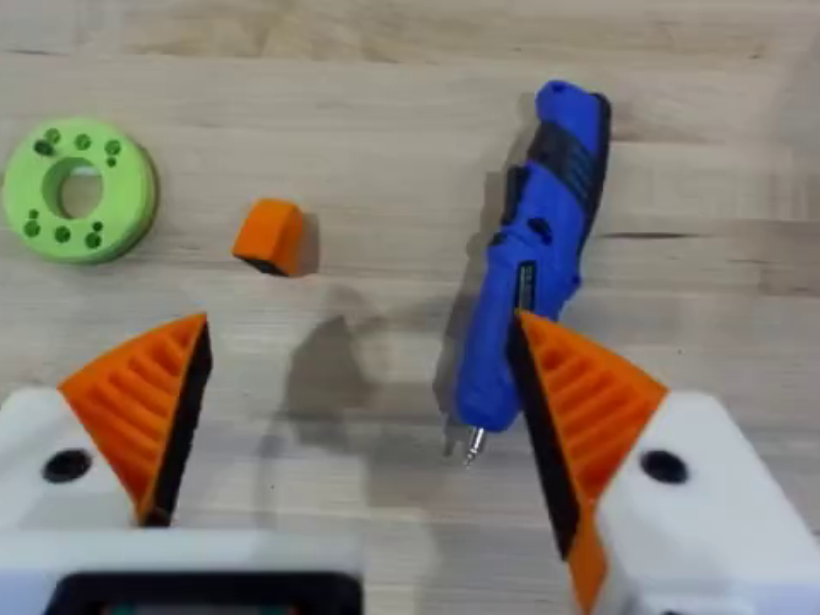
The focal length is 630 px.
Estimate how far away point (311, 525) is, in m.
0.380
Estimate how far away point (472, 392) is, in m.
0.340
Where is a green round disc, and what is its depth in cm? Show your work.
Location: (76, 142)
Opposite edges: (4, 190), (154, 190)
Size in the image = 154 - 4 = 150 px
True size: about 9.0 cm
Depth = focal length * true size / size in the image = 630 * 9.0 / 150 = 37.8 cm
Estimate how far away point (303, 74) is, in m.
0.397
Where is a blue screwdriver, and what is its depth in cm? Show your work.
Location: (554, 185)
Opposite edges: (486, 265), (576, 288)
Size in the image = sqrt((576 - 486)^2 + (288 - 265)^2) = 93 px
True size: about 5.1 cm
Depth = focal length * true size / size in the image = 630 * 5.1 / 93 = 34.5 cm
